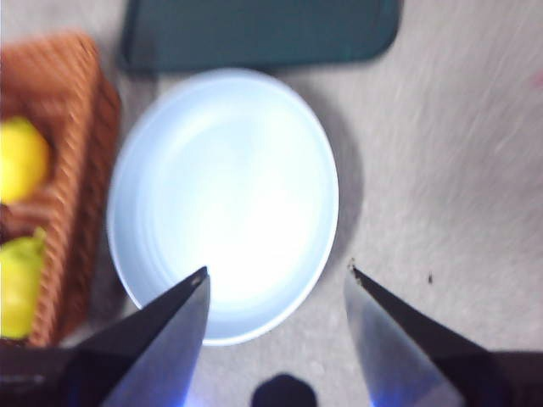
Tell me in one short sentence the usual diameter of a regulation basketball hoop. A regulation basketball hoop is about 46 cm (18 inches) across.
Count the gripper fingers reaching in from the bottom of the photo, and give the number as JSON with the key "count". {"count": 2}
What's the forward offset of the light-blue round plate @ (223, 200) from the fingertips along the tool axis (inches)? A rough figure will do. 7
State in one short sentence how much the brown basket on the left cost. I can't tell the basket's price from a photo.
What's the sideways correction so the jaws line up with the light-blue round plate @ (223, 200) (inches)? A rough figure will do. left by 2
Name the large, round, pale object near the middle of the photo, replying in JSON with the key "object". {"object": "plate"}
